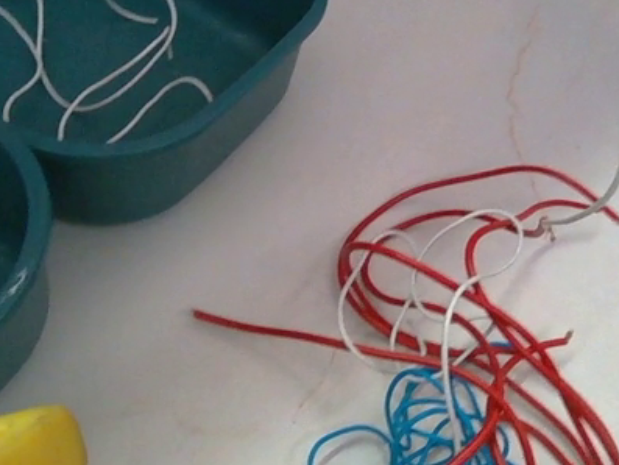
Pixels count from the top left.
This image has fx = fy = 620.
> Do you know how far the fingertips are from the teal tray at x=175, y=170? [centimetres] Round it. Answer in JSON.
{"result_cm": 16}
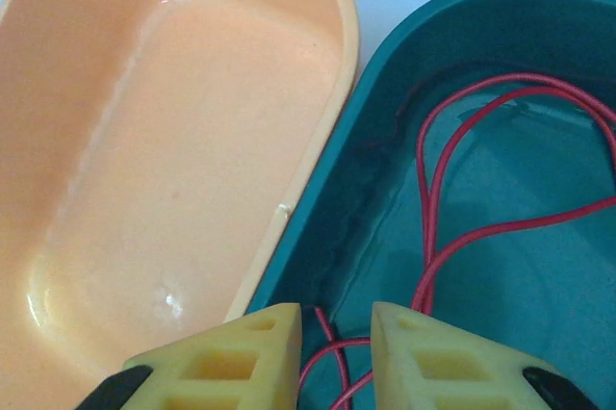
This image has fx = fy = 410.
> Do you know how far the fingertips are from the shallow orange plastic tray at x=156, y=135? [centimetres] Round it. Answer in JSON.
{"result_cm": 17}
